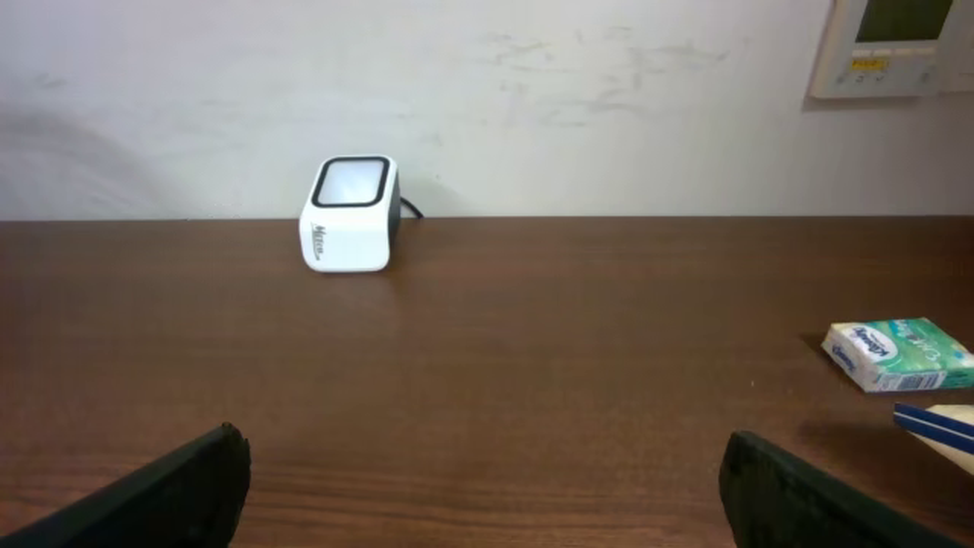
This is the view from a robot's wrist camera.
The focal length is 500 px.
The lateral correction needed for the small green box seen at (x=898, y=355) is to the right.
Only counting the approach direction, the small green box is forward of the fingertip plane by 8.3 in.
